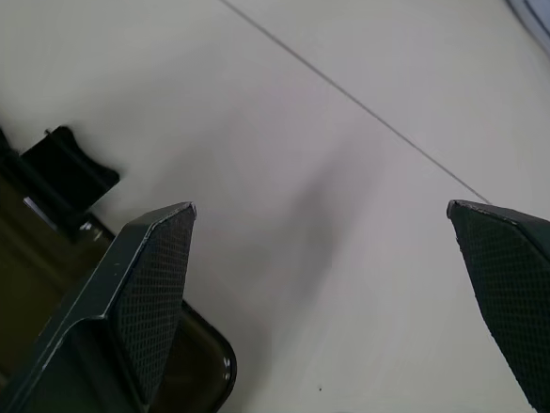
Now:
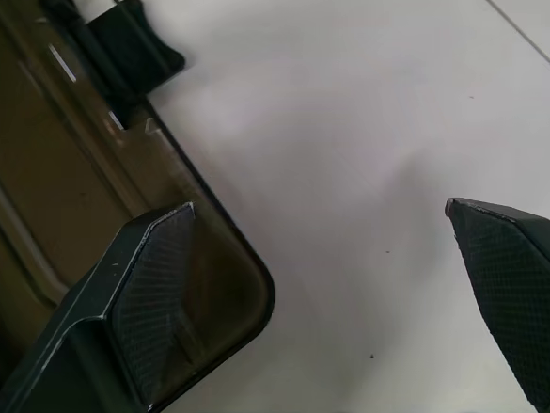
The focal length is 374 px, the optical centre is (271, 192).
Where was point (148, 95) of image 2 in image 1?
[90, 209]
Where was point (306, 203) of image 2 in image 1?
[243, 274]
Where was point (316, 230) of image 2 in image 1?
[255, 295]
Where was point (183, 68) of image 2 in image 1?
[118, 181]
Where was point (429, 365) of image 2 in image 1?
[366, 383]
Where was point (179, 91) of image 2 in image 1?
[116, 201]
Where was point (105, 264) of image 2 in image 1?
on the gripper
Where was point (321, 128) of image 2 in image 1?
[241, 209]
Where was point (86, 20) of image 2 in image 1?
[20, 152]
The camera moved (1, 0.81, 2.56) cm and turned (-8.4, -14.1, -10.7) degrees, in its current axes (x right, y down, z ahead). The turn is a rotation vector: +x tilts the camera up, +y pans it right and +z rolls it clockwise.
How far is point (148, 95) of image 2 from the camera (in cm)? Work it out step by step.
In image 1: (90, 209)
Lens distortion: small
Without the rotation = (90, 209) rotated by (8.4, 14.1, 10.7) degrees = (197, 132)
Shift in x = 197 - 148 = 49 px
Pixels from centre = 197 - 271 = -74 px
Depth = (focal length * move right - pixels from centre * move ahead) / shift = (374 * 1 - (-74) * 2.56) / 49 = (374 - (-189.44)) / 49 = 563.44 / 49 = 11.5 cm
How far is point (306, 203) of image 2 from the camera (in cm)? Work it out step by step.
In image 1: (243, 274)
Lens distortion: small
Without the rotation = (243, 274) rotated by (8.4, 14.1, 10.7) degrees = (325, 220)
Shift in x = 325 - 306 = 19 px
Pixels from centre = 325 - 271 = 54 px
Depth = (focal length * move right - pixels from centre * move ahead) / shift = (374 * 1 - 54 * 2.56) / 19 = (374 - 138.24) / 19 = 235.76 / 19 = 12.4 cm
